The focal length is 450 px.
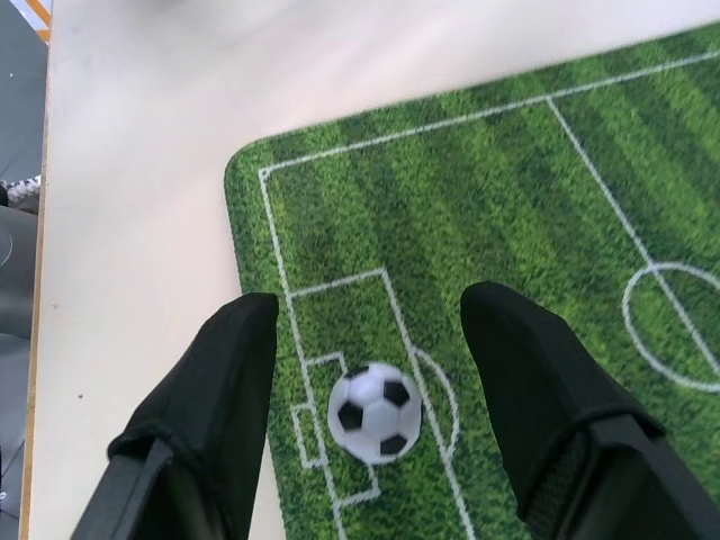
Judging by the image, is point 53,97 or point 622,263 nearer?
point 622,263

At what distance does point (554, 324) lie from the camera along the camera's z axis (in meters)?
0.077

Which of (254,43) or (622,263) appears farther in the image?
(254,43)

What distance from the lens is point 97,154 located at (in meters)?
0.181

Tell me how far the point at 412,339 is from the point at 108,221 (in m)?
0.121

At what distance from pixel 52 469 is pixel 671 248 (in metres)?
0.200

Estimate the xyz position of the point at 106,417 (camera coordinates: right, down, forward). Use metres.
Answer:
(-0.075, 0.045, 0.134)

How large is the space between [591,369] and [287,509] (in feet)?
0.301

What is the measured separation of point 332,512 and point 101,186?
14.6 cm

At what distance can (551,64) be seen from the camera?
0.176 metres

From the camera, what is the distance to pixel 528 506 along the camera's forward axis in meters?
0.073

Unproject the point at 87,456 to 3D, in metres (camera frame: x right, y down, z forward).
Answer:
(-0.079, 0.055, 0.130)

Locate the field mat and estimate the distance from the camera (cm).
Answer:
[505,201], 15.3 cm

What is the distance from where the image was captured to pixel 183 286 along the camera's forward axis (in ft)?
0.502

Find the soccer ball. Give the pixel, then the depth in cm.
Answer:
[374,412], 11.2 cm

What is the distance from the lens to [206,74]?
0.200 m

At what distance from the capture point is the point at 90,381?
139 mm

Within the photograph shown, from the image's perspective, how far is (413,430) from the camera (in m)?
0.116
